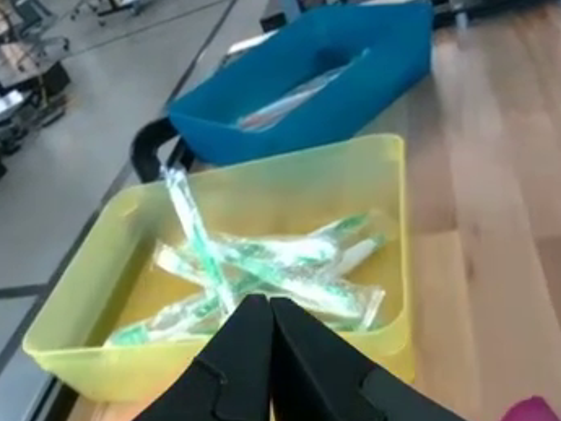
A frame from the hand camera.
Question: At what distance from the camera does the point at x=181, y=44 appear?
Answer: About 14.2ft.

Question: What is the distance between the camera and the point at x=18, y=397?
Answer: Maybe 5.4ft.

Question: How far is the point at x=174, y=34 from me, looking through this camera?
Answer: Estimated at 15.2ft.

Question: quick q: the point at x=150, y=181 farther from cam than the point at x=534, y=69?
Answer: Yes

